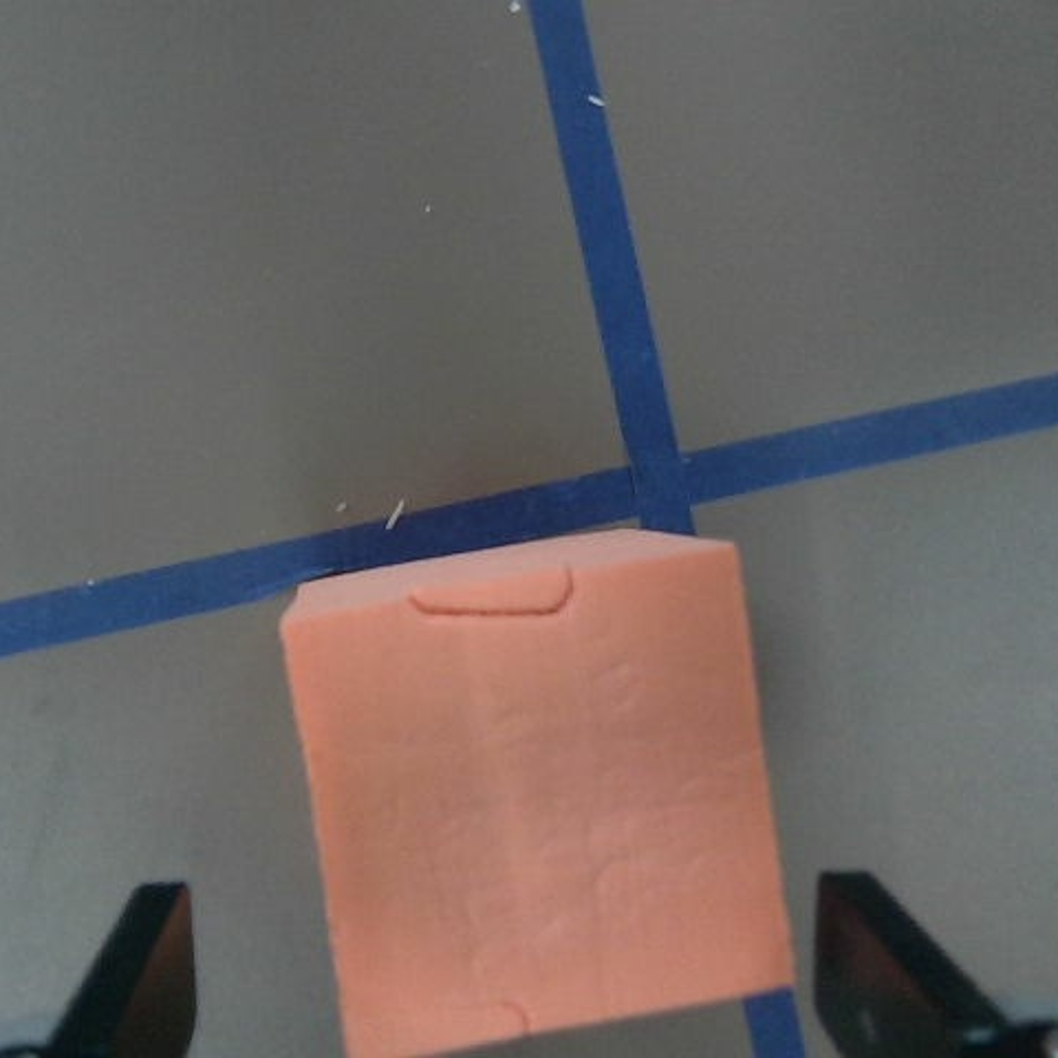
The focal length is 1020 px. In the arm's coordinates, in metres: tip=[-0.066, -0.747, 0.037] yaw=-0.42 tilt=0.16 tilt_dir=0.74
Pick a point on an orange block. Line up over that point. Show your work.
Orange block: pixel (527, 794)
Spot straight below the gripper: (497, 901)
Gap right in the image ~ 0.001 m
Gap up in the image ~ 0.022 m
Image right, in the arm's axes = (cos(yaw), sin(yaw)) = (cos(-0.42), sin(-0.42)) = (0.913, -0.408)
Image up, in the arm's axes = (-sin(yaw), cos(yaw)) = (0.408, 0.913)
Move = gap right * image right + gap up * image up = 0.001 * (0.913, -0.408) + 0.022 * (0.408, 0.913) = (0.010, 0.020) m
Goal = tip + move = (-0.066, -0.747) + (0.010, 0.020) = (-0.056, -0.727) m
Length of the move = sqrt(0.010**2 + 0.020**2) = 0.022 m
Lined up before moving (within 0.02 m)? 0.022 >= 0.02, so no
